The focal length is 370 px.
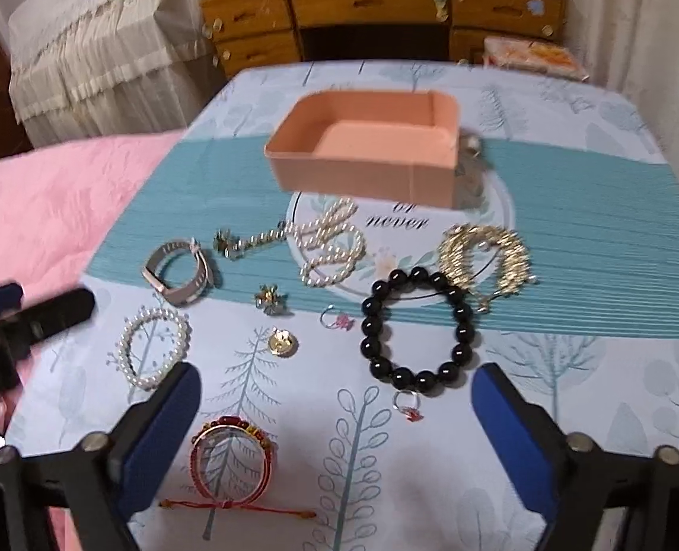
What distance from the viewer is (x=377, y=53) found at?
115.2 cm

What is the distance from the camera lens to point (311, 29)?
1.02 meters

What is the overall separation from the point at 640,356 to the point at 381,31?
122.2 centimetres

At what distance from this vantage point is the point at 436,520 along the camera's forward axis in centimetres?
17.4

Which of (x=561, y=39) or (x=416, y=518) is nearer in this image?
(x=416, y=518)

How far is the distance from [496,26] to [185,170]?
0.96 meters

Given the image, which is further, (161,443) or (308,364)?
(308,364)

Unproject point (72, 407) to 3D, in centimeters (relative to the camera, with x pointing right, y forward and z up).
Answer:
(-24.1, 24.6, -12.2)

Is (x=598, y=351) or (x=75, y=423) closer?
(x=598, y=351)

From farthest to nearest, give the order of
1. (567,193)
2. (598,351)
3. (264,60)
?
(264,60) > (567,193) > (598,351)

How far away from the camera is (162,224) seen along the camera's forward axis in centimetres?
35.6

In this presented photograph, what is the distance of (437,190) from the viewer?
11.40 inches

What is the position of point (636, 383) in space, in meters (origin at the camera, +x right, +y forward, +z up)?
(0.215, 0.189, -0.080)

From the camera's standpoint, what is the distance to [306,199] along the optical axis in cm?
33.8

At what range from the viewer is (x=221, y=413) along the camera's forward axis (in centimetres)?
23.3

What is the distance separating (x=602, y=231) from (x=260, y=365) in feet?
1.03

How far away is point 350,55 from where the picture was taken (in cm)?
117.4

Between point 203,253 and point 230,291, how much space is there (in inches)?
1.75

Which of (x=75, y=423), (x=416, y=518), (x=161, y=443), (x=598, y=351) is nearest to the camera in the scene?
(x=161, y=443)

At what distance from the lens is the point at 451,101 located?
327 mm

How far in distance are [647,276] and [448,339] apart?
0.20m

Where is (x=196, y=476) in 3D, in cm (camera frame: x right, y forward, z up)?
(-9.7, 20.6, -13.8)

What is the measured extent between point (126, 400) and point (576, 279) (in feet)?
1.23
